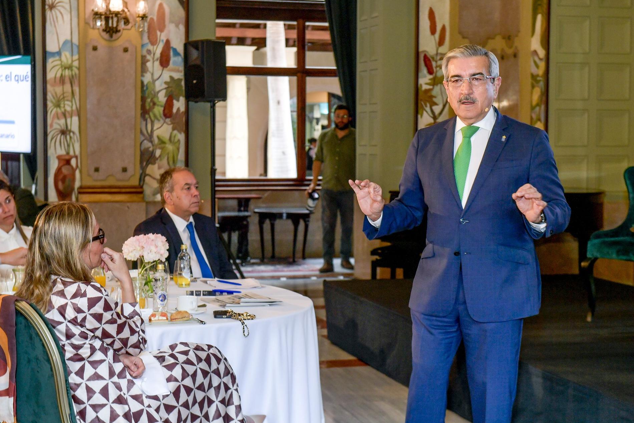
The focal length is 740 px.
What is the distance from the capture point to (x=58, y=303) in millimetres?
2205

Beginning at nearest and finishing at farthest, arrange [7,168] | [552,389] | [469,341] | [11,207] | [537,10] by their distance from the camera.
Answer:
[469,341]
[552,389]
[11,207]
[537,10]
[7,168]

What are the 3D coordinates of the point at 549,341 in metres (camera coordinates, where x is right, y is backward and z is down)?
(1.27, -4.04, 0.71)

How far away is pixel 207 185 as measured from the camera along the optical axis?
794cm

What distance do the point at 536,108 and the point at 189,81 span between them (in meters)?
3.23

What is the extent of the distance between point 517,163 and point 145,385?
1.41 m

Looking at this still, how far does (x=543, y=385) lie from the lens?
3306 mm

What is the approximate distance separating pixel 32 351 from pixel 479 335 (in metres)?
1.42

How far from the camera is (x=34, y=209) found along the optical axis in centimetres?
655

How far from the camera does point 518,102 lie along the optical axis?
6.92 meters

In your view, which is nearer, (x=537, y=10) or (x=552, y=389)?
(x=552, y=389)

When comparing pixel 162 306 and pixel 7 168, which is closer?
pixel 162 306

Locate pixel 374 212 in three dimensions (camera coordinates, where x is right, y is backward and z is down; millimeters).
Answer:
(197, -2536, 4)

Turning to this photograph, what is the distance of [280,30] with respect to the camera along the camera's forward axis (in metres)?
10.5

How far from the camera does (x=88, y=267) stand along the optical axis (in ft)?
7.85

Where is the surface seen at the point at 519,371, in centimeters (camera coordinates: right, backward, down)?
(95, -349, 75)

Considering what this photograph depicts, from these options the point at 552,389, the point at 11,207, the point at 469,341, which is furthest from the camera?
the point at 11,207

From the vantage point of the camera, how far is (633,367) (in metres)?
3.47

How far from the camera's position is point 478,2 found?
23.7 feet

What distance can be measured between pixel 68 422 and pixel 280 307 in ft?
3.48

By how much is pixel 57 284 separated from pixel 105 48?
5.34 meters

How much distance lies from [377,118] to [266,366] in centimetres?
539

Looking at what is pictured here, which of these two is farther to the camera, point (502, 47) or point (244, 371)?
point (502, 47)
